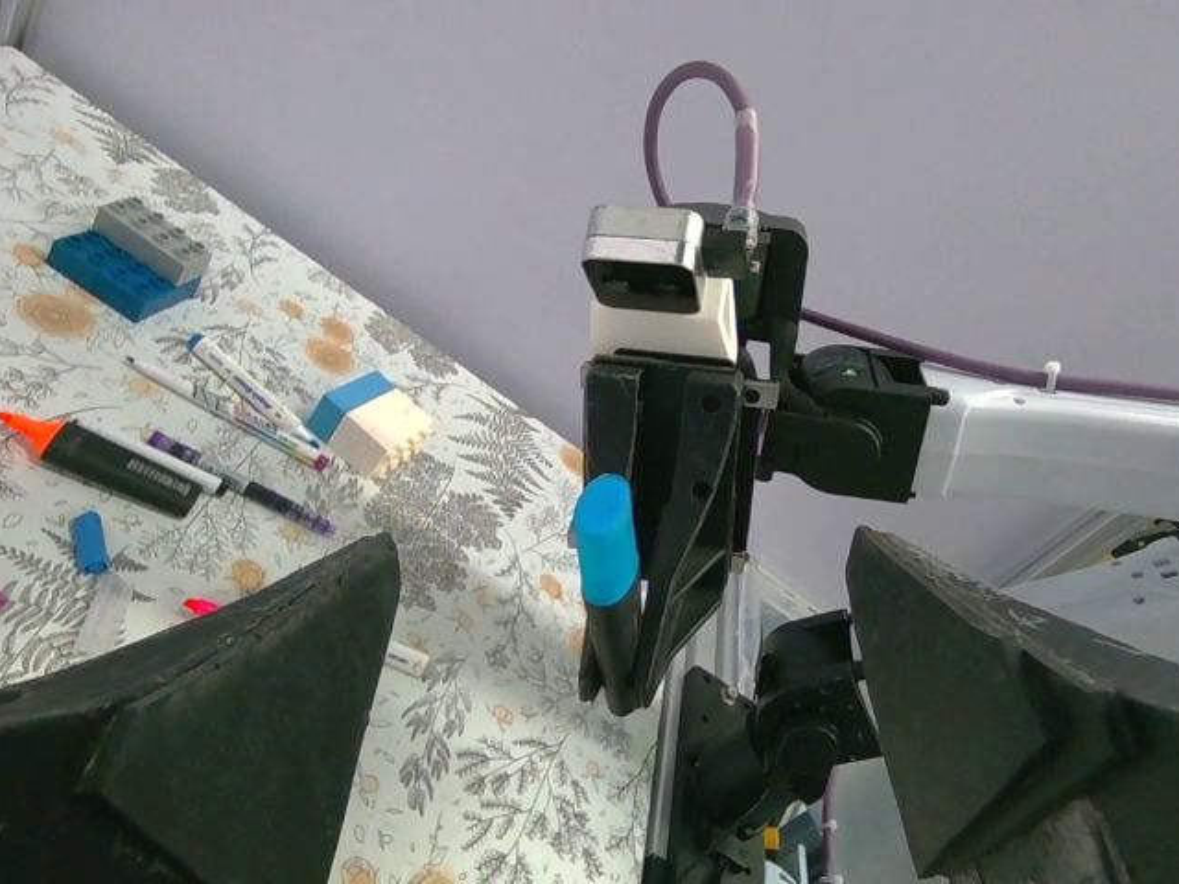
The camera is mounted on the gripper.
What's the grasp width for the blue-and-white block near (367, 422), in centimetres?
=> 6.7
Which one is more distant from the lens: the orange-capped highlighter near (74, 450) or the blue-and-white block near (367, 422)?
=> blue-and-white block
